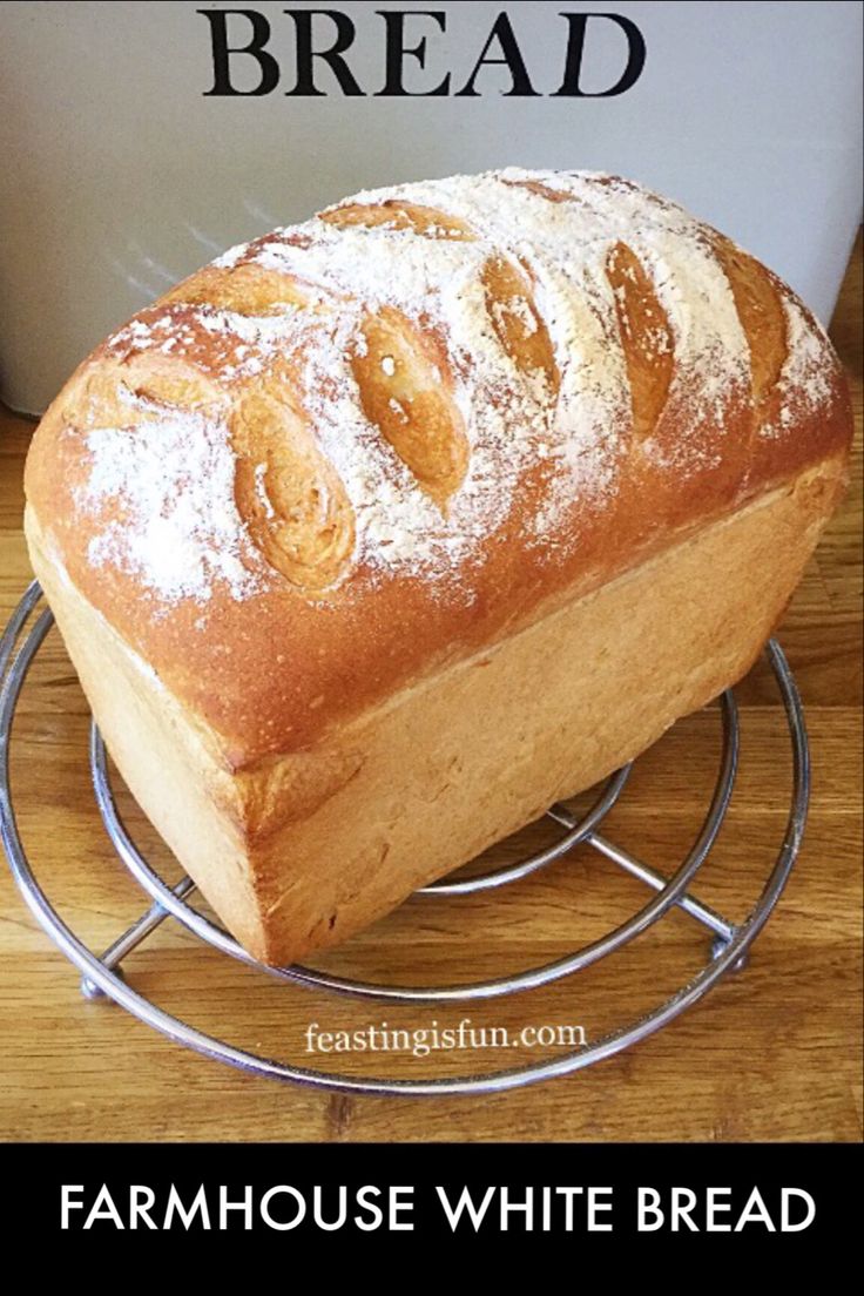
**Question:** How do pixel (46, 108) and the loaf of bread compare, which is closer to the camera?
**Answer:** The loaf of bread is nearer.

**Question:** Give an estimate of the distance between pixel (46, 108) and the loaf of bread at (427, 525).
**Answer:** Around 20.6 centimetres, point to point.

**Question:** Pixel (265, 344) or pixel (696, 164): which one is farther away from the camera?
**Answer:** pixel (696, 164)

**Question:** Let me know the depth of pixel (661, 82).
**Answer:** Maybe 58.9 centimetres.

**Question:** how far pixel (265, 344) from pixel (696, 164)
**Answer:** Looks like 21.2 centimetres.

